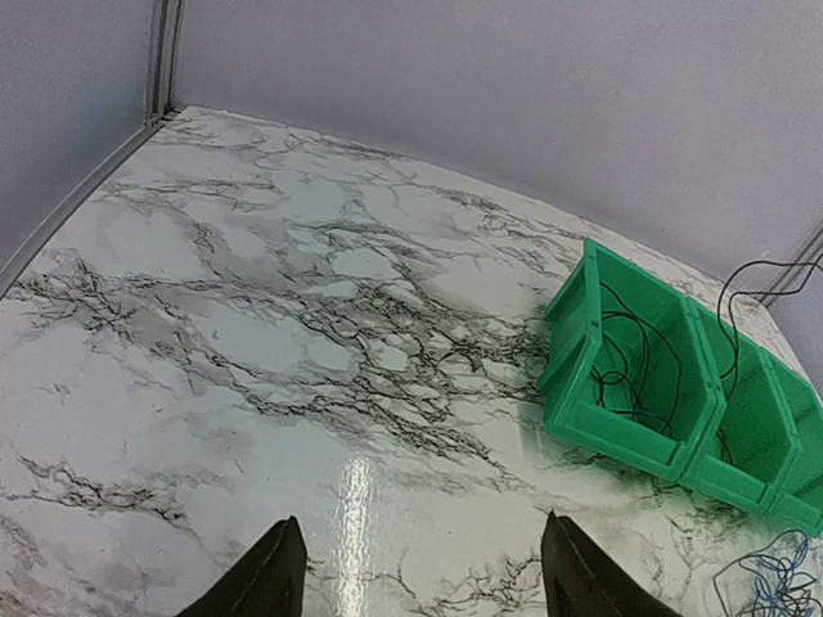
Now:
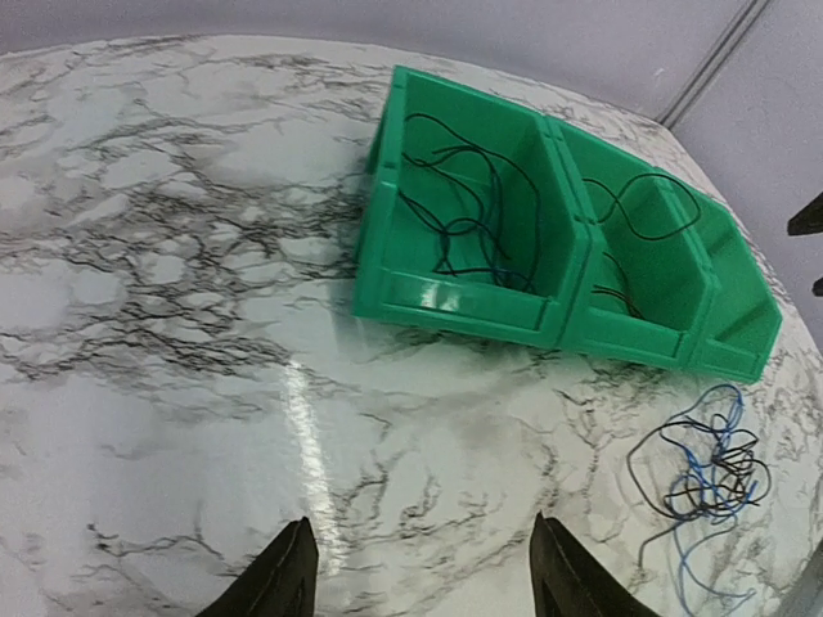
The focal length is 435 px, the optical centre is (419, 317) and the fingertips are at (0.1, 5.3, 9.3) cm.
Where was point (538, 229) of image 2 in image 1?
[678, 388]
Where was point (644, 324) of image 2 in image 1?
[741, 473]
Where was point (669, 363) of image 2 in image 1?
[753, 507]
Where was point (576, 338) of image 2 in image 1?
[693, 476]
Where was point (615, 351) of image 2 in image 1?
[717, 491]
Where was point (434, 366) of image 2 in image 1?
[587, 482]
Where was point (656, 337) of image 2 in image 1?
[748, 485]
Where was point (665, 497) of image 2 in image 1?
[737, 616]
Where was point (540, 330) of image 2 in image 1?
[670, 466]
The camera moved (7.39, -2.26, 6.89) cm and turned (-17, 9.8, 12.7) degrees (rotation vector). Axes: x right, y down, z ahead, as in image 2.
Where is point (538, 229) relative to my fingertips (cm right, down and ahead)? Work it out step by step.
Match in image 1: (678, 388)
Lens distortion: too large to triangulate
Depth by eye: about 27.0 cm
Right of the camera: about 7.7 cm
Down from the camera: about -5.7 cm
Offset = (right, down, depth) - fingertips = (7.7, -5.7, 27.0) - (0.1, 5.3, 9.3) = (7.6, -11.0, 17.7) cm
Between the fingers? no
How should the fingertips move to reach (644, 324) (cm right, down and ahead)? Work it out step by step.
Match in image 1: (741, 473)
Lens distortion: too large to triangulate
Depth by eye: about 26.1 cm
Right of the camera: about 14.9 cm
Down from the camera: about 0.5 cm
Offset = (right, down, depth) - fingertips = (14.9, 0.5, 26.1) - (0.1, 5.3, 9.3) = (14.8, -4.8, 16.8) cm
Between the fingers? no
